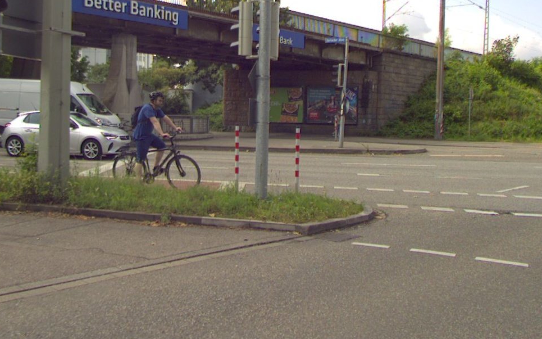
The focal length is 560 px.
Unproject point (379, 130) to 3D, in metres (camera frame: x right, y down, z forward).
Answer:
(7.71, -2.78, 41.49)

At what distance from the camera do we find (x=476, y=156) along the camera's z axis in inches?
841

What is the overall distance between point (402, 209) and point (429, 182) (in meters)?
3.96

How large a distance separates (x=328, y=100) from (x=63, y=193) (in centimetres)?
3455

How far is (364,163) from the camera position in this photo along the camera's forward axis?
57.2 feet

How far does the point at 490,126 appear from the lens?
136ft

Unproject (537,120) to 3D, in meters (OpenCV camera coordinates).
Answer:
(19.23, -3.60, 43.32)

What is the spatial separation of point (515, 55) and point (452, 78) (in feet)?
45.5

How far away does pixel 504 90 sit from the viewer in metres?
45.4

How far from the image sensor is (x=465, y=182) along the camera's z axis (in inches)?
522

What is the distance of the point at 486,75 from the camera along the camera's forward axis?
47.6 meters

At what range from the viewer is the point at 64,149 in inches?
622

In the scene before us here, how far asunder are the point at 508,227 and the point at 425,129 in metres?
34.6

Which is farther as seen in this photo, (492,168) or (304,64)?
(304,64)

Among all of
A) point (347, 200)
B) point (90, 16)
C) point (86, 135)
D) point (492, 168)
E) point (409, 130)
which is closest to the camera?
point (347, 200)

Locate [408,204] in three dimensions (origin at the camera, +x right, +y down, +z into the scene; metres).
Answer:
(2.27, 0.55, 9.81)

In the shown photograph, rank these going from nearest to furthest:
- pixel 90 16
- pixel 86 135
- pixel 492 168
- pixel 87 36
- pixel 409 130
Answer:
pixel 86 135 → pixel 492 168 → pixel 90 16 → pixel 87 36 → pixel 409 130

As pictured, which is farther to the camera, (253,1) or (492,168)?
(492,168)

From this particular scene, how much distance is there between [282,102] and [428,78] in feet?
43.1

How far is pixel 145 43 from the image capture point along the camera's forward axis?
30.9 m

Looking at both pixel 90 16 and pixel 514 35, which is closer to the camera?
pixel 90 16

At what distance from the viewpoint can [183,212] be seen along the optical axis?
7.72m

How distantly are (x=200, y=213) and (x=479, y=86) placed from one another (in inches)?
1645
